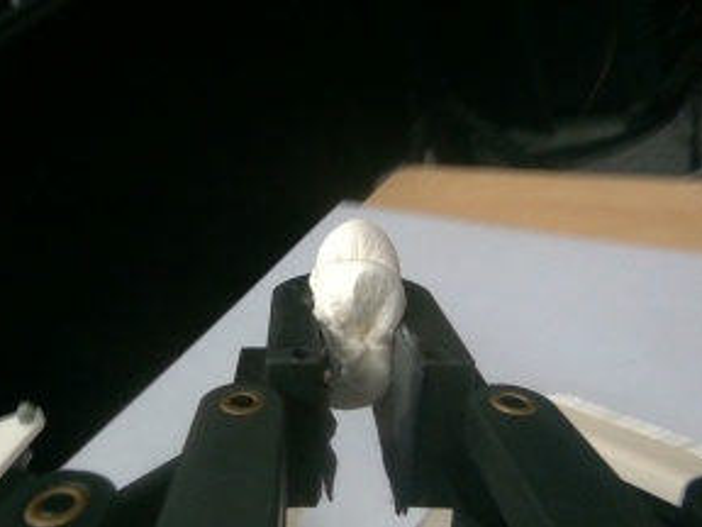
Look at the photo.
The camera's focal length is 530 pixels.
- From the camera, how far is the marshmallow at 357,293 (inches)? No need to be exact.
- The marshmallow at 357,293 sits about 4 inches away.
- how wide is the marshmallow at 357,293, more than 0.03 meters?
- no
